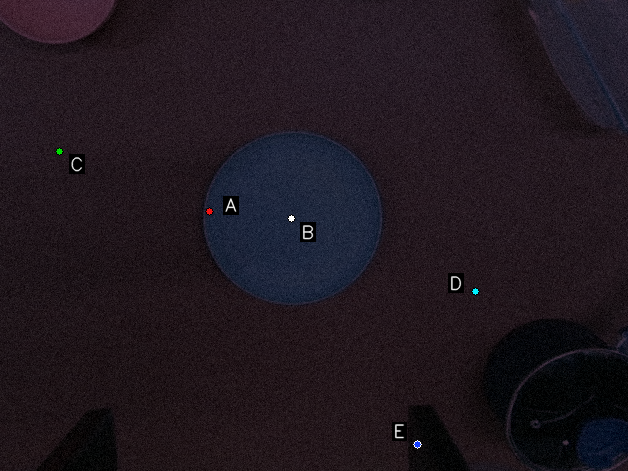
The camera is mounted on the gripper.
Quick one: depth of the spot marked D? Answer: 61.9 centimetres
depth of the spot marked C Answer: 55.1 centimetres
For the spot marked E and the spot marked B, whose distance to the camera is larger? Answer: the spot marked B
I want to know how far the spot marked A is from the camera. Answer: 56.2 centimetres
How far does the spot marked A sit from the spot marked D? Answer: 33.6 centimetres
